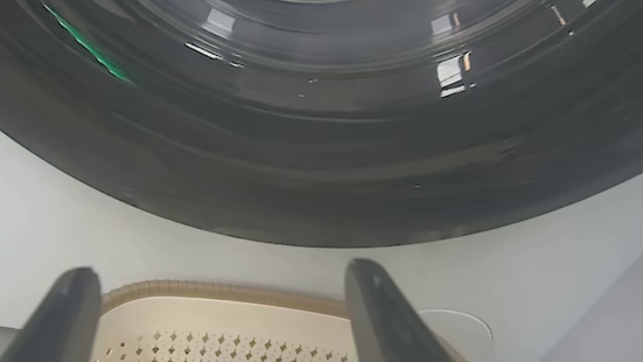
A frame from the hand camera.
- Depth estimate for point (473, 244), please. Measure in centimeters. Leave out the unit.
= 42.5
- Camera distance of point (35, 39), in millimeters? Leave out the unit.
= 276
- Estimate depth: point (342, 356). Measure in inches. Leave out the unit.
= 18.0
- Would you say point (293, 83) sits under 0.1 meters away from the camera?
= No
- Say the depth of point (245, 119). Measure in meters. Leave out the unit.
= 0.312
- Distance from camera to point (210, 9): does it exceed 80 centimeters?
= No
